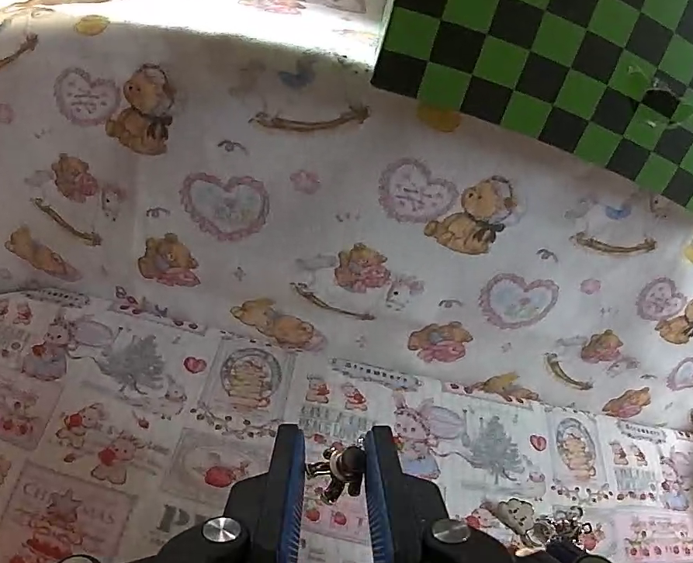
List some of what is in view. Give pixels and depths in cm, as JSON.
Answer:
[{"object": "small dark charm", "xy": [343, 471], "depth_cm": 11.5}]

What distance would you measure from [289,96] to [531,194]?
94 mm

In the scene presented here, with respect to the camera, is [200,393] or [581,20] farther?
[200,393]

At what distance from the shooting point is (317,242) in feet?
0.624

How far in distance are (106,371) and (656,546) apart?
0.952 feet

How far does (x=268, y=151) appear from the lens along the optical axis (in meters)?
0.167

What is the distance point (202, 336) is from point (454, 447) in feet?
0.430

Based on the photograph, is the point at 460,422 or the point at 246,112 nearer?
the point at 246,112

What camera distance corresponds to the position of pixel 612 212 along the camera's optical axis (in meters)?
0.168

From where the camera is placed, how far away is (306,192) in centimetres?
17.6

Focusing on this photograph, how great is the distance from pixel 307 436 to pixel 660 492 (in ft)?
0.677

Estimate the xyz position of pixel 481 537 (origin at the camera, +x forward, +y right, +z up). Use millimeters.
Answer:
(74, 25, -45)

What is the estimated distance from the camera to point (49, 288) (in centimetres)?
22.0

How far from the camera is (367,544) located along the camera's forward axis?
0.162 m

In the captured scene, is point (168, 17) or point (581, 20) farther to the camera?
point (168, 17)

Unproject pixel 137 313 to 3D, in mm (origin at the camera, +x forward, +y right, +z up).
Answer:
(223, -105, -15)

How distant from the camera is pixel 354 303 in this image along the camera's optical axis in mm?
210

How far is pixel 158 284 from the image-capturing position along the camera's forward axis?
0.211m
